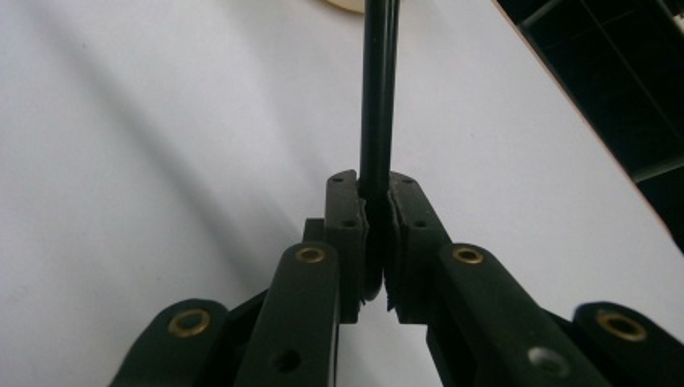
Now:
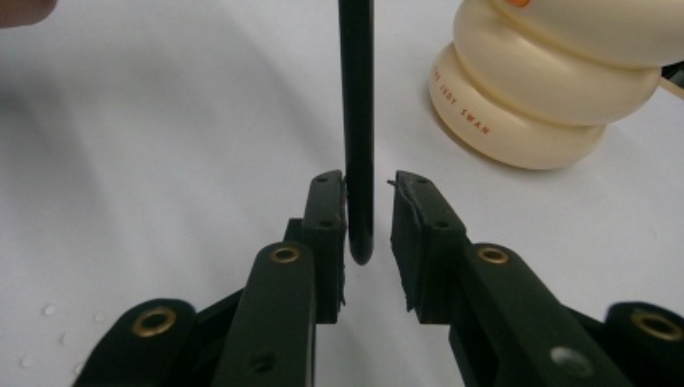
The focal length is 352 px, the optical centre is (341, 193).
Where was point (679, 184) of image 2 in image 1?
[470, 64]
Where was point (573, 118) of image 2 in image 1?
out of view
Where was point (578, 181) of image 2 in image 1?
hidden
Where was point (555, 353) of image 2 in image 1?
on the gripper
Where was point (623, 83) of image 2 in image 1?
out of view
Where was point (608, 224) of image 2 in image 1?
[401, 75]
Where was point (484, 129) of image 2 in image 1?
out of view
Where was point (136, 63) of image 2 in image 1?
out of view
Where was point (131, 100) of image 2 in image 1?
out of view
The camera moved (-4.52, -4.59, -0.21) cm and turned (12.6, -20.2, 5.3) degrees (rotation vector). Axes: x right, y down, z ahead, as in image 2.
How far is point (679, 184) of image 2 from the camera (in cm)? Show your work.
Match in image 1: (470, 64)
Lens distortion: small
Without the rotation = (470, 64) rotated by (-12.6, 20.2, -5.3) degrees = (612, 110)
Shift in y = 110 - 184 = -74 px
Pixels from centre = 110 - 193 = -83 px
Depth = (focal length * move down - pixels from centre * move ahead) / shift = (352 * (-4.59) - (-83) * (-0.21)) / (-74) = (-1615.68 - 17.43) / (-74) = -1633.11 / (-74) = 22.1 cm
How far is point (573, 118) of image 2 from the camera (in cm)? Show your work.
Match in image 1: out of view, so can't triangulate
Depth by eye: about 15.9 cm
